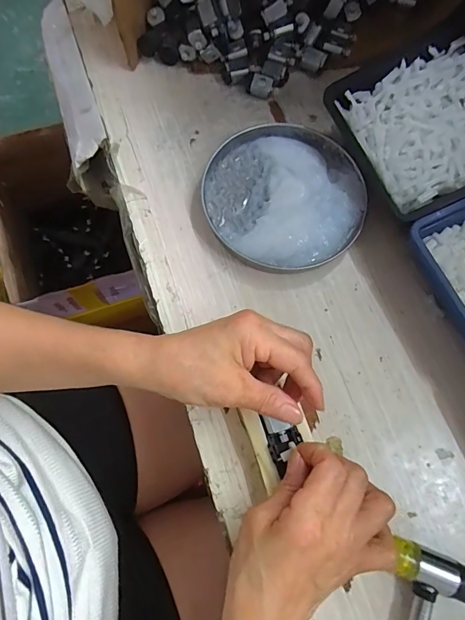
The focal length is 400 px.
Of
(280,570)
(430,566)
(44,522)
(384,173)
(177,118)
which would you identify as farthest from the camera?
(177,118)

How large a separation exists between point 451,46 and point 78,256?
725 millimetres

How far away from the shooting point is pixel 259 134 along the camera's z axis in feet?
1.256

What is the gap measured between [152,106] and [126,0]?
0.277 feet

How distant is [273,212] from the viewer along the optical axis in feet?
1.170

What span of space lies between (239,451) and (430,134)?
0.305m

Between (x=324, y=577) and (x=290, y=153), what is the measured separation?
0.329 metres

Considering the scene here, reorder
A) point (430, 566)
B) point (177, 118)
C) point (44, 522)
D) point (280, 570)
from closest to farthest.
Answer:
point (280, 570) < point (430, 566) < point (44, 522) < point (177, 118)

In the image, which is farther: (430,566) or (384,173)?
(384,173)

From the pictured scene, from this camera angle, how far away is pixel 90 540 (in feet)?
1.049

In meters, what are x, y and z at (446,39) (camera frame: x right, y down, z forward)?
(0.190, -0.240, 0.357)

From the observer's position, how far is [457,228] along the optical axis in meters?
0.325

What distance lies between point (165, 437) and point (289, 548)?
258 mm

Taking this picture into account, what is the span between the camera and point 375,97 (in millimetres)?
352

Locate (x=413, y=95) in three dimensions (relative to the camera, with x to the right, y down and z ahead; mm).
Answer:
(154, -182, 342)

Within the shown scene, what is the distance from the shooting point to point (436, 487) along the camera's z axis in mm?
311

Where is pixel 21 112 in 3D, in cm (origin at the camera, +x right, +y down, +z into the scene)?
(-65.1, -60.8, 123.7)

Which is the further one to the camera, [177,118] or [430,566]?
[177,118]

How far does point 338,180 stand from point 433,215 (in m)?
0.091

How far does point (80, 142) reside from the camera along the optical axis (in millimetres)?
389

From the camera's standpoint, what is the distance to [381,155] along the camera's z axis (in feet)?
1.136

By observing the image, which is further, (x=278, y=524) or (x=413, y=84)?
(x=413, y=84)

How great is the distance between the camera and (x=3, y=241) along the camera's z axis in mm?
678
